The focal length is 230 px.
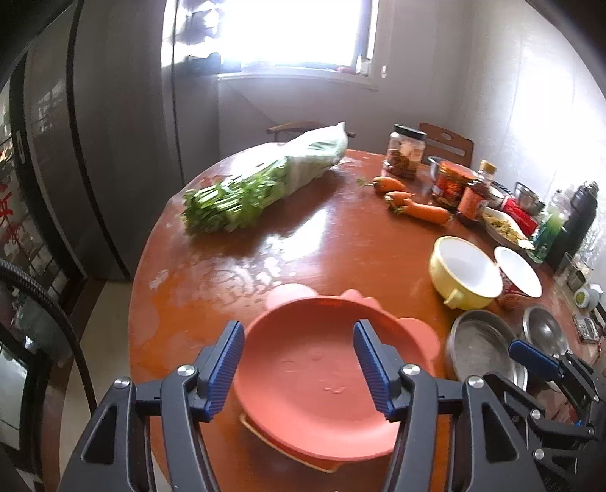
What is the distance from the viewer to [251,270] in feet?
0.88

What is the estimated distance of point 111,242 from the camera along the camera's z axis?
87.9 centimetres

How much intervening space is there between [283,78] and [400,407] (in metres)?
1.43

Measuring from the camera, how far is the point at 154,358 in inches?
6.83

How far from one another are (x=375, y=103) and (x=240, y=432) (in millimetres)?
1536

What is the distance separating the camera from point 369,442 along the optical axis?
12.1cm

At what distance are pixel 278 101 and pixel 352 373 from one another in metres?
1.37

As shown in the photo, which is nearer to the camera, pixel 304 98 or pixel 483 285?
pixel 483 285

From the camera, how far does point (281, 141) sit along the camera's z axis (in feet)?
3.92

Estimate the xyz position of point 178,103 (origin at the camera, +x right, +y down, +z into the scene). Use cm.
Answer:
(-44.5, -58.5, 60.6)

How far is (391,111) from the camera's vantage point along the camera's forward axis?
1127 millimetres

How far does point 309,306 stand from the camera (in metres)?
0.20

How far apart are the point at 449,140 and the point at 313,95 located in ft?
2.78

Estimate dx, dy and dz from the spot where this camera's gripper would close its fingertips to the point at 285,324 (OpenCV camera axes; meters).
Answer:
(-0.013, 0.017, 0.063)

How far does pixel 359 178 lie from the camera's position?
50.9 centimetres

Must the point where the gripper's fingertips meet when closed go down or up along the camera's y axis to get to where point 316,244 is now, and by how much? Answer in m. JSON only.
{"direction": "up", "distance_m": 0.061}

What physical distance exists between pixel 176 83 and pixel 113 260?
37.37 inches

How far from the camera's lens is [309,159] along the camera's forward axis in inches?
14.29

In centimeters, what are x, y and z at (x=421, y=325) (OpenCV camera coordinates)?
(10.9, 5.6, 18.5)

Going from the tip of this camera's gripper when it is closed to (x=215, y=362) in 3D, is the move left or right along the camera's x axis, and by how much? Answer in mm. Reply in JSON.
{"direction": "left", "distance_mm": 33}

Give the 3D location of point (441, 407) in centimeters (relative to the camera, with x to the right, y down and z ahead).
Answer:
(5.1, 5.2, 6.2)

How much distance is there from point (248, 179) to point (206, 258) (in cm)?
13.6

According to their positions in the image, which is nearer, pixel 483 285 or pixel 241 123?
pixel 483 285

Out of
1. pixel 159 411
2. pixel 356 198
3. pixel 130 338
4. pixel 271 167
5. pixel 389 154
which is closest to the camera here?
pixel 159 411

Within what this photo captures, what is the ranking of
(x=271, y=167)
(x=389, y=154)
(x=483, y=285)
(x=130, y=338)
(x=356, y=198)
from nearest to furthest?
(x=130, y=338), (x=483, y=285), (x=271, y=167), (x=356, y=198), (x=389, y=154)

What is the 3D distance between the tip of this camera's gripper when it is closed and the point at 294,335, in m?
0.07
